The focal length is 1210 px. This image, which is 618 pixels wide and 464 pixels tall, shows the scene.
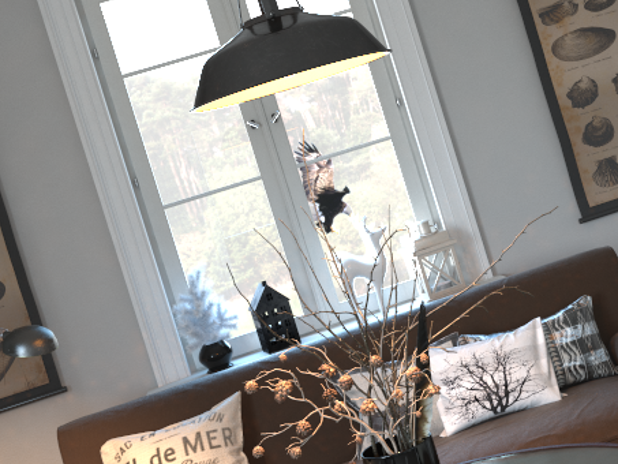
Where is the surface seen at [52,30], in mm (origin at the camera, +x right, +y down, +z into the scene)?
(-1020, -805, 4877)

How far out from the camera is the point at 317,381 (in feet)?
14.5

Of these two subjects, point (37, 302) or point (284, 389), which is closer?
point (284, 389)

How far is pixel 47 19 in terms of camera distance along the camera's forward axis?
4869 millimetres

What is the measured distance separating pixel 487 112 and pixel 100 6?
1654 mm

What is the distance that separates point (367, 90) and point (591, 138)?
3.16 ft

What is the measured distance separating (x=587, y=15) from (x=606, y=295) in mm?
1270

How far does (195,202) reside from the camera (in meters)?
5.02

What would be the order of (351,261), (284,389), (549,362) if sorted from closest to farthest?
(284,389), (549,362), (351,261)

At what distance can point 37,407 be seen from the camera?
4975mm

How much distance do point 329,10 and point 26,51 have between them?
1233 mm

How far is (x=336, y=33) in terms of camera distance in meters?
2.71

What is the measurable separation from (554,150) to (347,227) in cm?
93

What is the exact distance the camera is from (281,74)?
2645 millimetres

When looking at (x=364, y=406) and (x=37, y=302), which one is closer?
(x=364, y=406)

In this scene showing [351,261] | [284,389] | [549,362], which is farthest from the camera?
[351,261]

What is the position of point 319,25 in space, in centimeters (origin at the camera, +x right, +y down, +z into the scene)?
(2, -47, 271)

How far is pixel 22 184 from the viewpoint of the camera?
493 centimetres

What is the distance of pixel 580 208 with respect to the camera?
16.5 feet

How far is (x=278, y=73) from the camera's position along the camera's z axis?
2.65 meters

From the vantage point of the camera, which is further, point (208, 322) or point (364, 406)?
point (208, 322)

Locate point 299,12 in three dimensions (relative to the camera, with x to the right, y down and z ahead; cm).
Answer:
(-2, -51, 281)

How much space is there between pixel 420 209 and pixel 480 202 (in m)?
0.25
